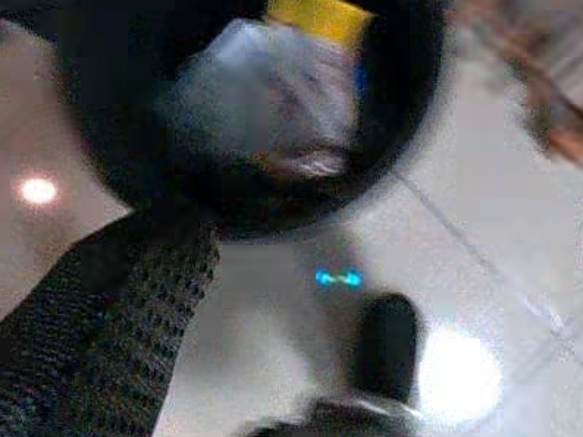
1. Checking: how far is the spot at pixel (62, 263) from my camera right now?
Approx. 8 centimetres.
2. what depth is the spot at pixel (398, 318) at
Approx. 58 centimetres.
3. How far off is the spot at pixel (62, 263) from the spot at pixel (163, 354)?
Approx. 2 centimetres.
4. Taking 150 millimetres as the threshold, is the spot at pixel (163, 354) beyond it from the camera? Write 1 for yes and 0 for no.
0
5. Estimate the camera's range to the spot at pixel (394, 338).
Approx. 58 centimetres.
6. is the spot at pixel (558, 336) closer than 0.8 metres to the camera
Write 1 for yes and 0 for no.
1
